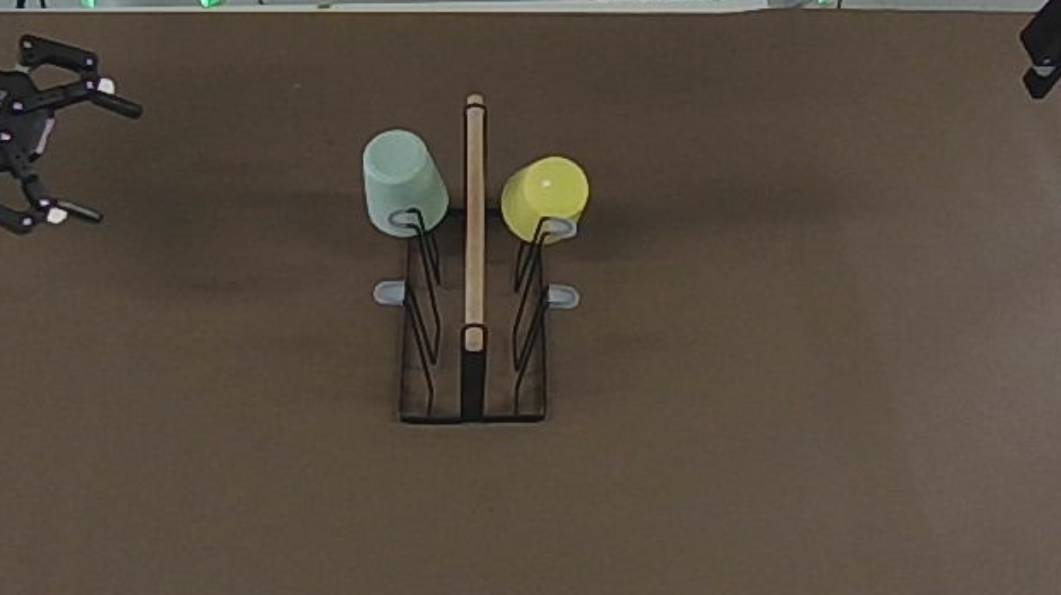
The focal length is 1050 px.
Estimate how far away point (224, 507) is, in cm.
89.6
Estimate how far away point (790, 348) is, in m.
0.995
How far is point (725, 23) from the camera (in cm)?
124.7
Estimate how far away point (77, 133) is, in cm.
113.2
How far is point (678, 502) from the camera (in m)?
0.905
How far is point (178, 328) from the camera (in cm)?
99.4
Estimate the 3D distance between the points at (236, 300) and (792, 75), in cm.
66.7
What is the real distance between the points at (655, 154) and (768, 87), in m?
0.166
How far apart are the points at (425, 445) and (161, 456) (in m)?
0.232
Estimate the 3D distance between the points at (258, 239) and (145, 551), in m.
0.319
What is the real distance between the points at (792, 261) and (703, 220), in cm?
9.6
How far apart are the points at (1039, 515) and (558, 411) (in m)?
0.420
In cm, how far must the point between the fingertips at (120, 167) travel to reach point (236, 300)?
21.9
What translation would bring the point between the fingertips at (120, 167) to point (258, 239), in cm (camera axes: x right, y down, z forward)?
6.9, 6.3, 21.3
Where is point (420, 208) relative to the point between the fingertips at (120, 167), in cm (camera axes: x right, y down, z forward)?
23.7, 3.2, 9.3
